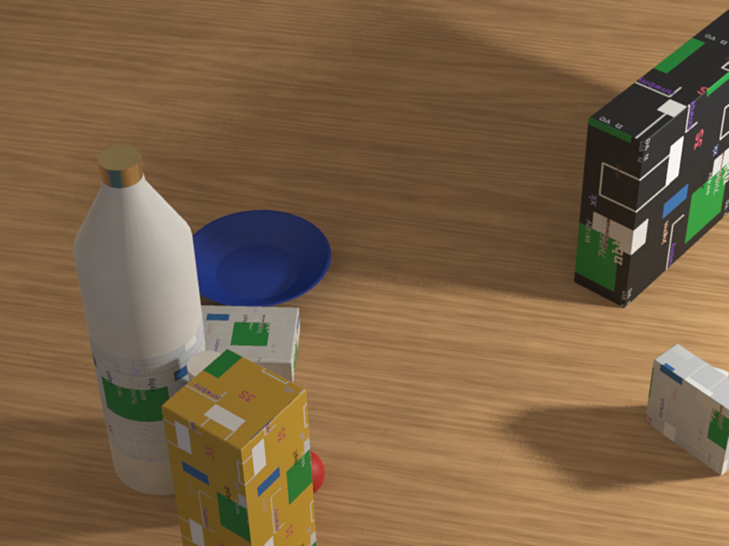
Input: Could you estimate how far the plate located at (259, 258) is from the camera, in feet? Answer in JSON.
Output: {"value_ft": 4.9}
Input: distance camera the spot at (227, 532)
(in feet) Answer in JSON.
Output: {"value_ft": 3.6}
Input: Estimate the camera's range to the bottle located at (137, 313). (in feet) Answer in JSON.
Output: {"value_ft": 3.7}
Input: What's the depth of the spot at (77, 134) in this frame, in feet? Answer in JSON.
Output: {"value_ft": 5.4}
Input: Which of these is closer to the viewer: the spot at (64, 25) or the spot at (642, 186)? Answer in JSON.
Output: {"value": "spot at (642, 186)"}
